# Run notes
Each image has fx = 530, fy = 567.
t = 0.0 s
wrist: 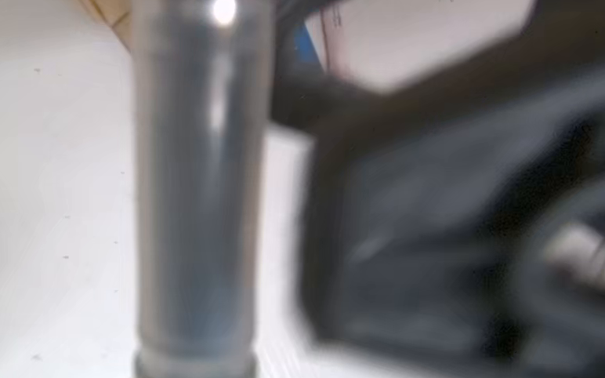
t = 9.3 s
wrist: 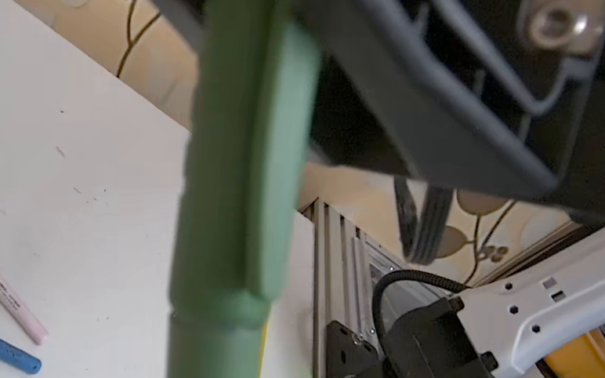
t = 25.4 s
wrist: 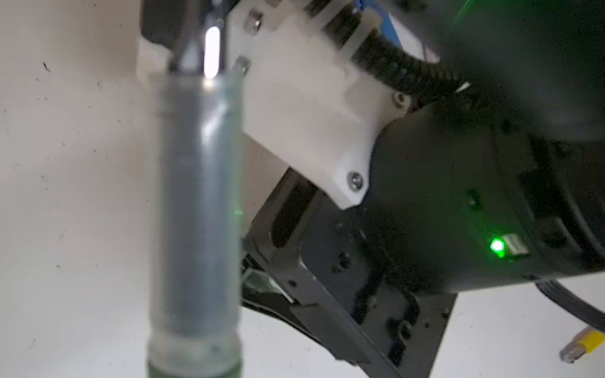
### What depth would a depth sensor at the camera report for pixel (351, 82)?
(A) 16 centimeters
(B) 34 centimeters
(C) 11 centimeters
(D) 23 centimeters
(A)

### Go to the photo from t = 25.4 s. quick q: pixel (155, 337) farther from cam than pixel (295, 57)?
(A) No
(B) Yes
(A)

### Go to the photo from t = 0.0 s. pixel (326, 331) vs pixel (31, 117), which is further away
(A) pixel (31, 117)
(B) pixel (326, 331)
(A)

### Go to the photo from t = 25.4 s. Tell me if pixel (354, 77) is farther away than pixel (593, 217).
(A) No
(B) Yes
(B)

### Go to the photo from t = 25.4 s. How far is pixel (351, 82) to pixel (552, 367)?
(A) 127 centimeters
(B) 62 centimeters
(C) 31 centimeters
(C)

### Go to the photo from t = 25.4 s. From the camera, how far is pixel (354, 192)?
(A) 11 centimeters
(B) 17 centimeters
(B)

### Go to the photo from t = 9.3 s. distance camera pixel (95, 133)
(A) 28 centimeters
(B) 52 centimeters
(B)

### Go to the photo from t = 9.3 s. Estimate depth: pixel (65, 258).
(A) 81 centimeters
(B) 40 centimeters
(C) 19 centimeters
(B)

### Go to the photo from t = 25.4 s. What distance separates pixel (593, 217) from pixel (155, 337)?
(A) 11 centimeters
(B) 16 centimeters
(A)

